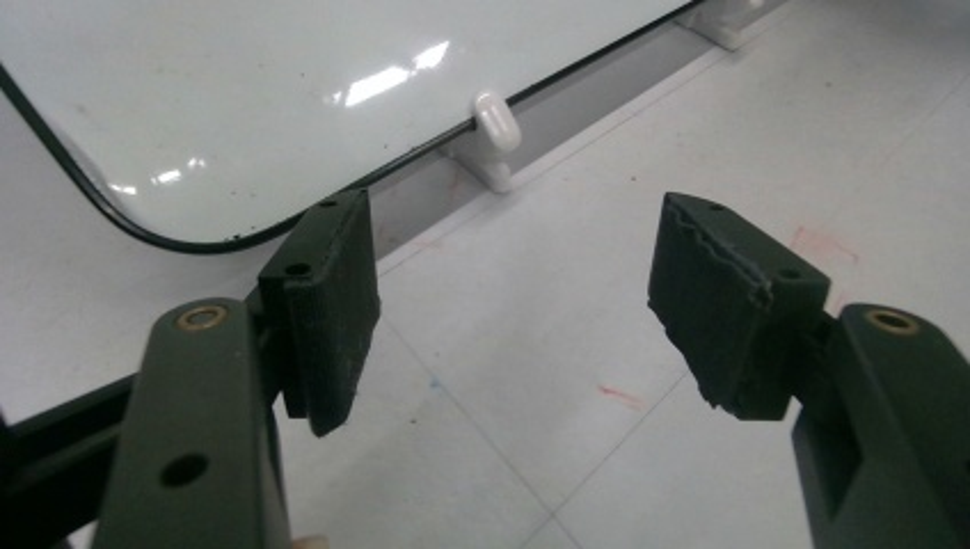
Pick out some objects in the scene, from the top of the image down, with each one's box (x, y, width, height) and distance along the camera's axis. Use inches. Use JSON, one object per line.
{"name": "glossy white board", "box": [0, 0, 686, 242], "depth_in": 5.3}
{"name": "white plastic clip", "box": [453, 92, 69, 100], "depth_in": 6.8}

